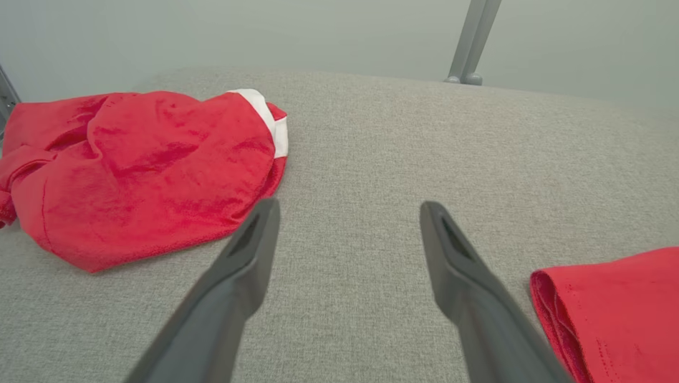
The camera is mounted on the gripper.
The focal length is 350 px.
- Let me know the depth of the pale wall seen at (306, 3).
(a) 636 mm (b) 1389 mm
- (a) 636 mm
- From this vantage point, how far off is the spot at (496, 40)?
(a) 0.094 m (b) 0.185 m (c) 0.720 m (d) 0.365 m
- (c) 0.720 m
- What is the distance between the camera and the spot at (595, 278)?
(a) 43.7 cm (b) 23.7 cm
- (b) 23.7 cm
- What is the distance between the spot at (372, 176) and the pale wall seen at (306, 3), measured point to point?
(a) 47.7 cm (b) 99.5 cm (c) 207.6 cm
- (a) 47.7 cm
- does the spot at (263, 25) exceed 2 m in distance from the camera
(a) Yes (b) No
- (b) No
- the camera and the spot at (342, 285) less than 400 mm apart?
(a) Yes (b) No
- (a) Yes
